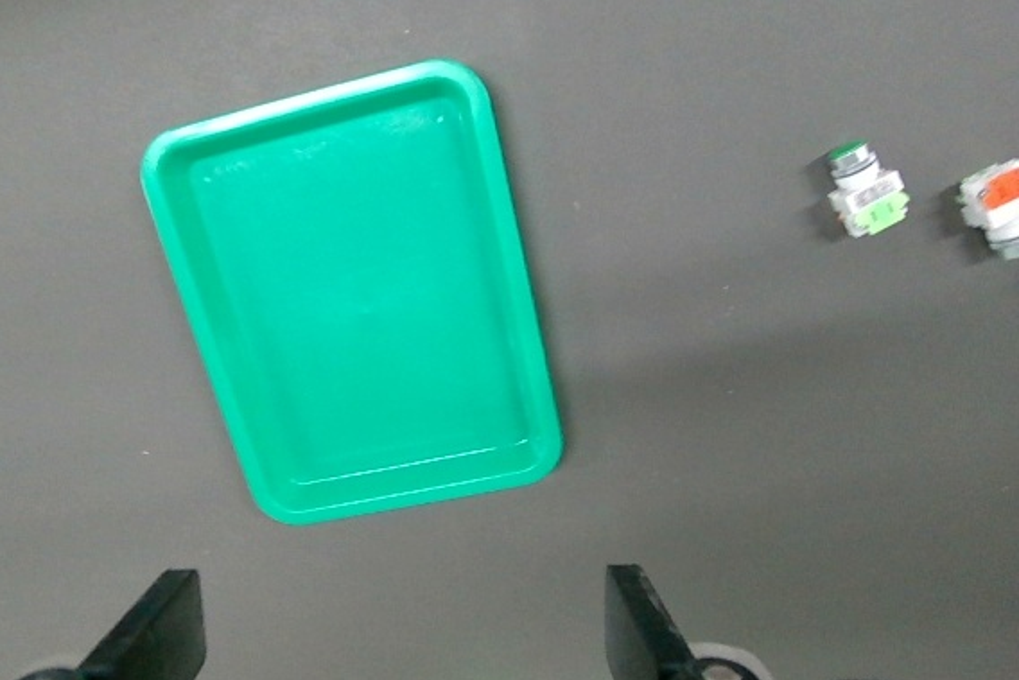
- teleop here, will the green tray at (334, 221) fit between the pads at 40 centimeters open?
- Yes.
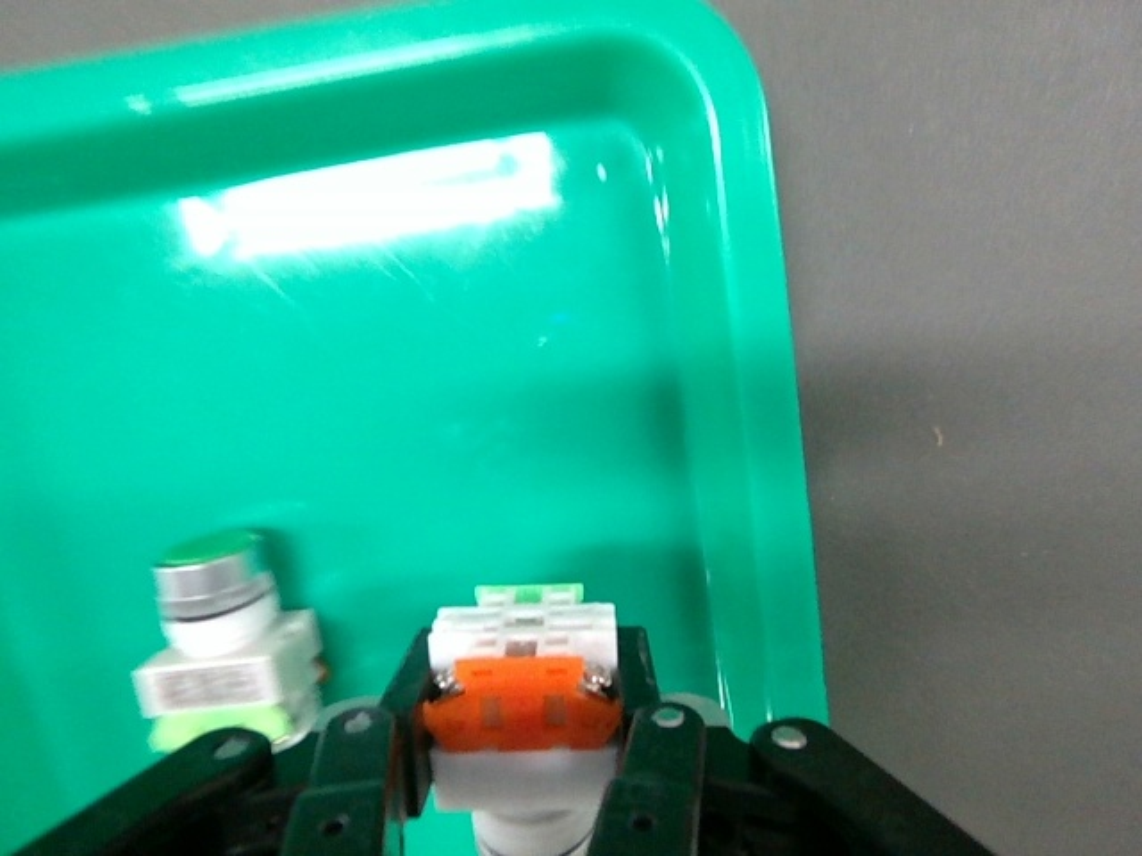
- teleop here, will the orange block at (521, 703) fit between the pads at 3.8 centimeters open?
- Yes.
